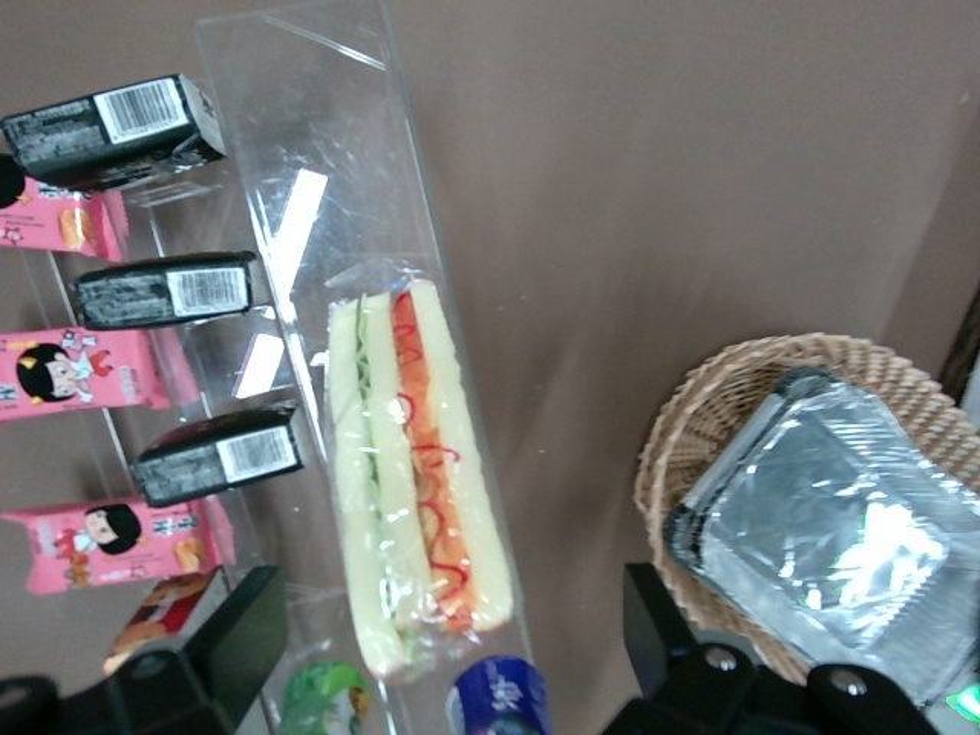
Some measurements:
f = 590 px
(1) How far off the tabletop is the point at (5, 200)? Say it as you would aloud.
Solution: seven centimetres
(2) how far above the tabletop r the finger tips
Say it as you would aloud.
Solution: twenty-seven centimetres
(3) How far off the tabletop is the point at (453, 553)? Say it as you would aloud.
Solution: twenty-four centimetres
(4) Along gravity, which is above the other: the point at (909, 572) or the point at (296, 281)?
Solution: the point at (296, 281)
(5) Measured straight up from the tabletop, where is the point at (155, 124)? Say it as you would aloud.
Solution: fourteen centimetres
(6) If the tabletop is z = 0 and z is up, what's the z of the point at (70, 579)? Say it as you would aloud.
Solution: seven centimetres
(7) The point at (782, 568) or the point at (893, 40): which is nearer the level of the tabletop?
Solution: the point at (893, 40)
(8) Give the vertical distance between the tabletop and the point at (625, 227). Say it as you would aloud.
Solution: zero centimetres
